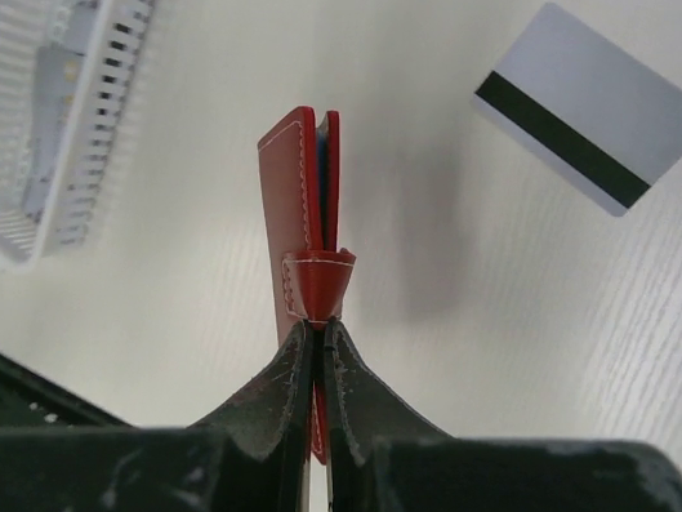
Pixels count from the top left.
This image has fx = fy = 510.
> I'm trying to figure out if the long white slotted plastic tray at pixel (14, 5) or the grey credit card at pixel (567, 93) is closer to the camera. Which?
The grey credit card, it seems.
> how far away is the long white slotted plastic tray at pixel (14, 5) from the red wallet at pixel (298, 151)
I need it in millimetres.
283 millimetres
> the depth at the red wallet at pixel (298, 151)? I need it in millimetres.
Roughly 141 millimetres.
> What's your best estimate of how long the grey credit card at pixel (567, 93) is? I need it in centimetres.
8.4 centimetres, roughly.
